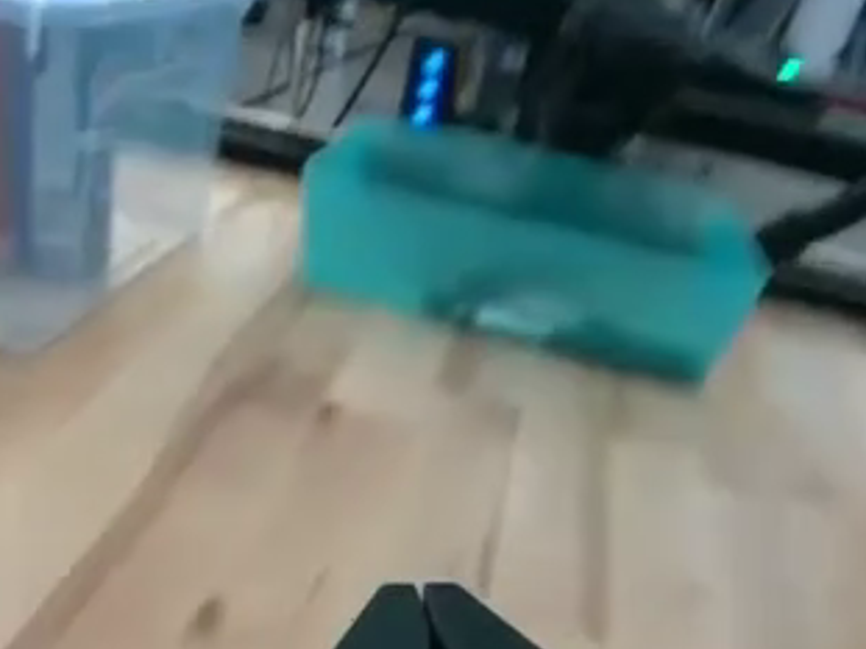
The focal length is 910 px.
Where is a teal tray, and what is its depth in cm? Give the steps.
Pixel: (583, 257)
Edges: (304, 187), (755, 300)
Span in pixels = √((755 − 304)² + (300 − 187)²) = 465 px
Real span ≈ 24.6 cm
Distance = focal length × real span / span in pixels = 910 × 24.6 / 465 = 48.1 cm
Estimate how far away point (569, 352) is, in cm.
50.6
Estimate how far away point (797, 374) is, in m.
0.542
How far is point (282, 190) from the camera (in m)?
0.670
